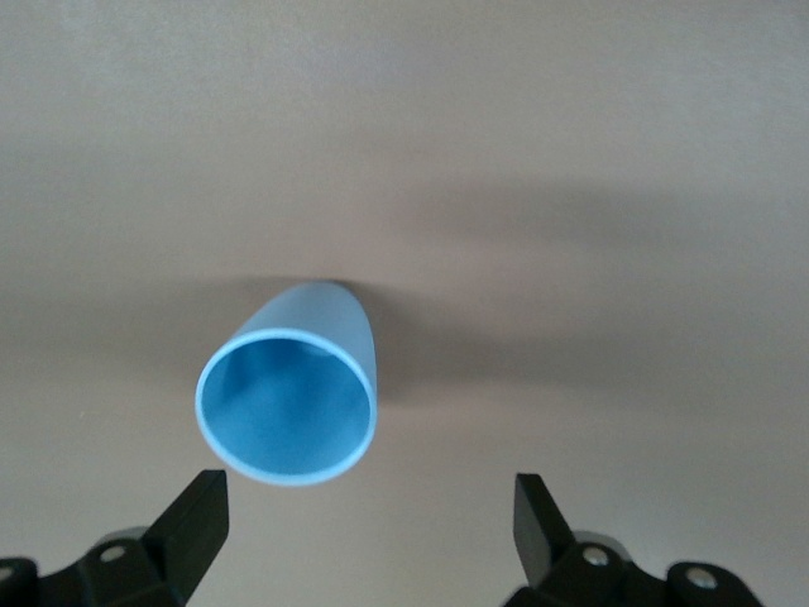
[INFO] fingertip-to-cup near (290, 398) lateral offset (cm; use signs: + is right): -5.6
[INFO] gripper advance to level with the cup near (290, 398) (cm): 11.8
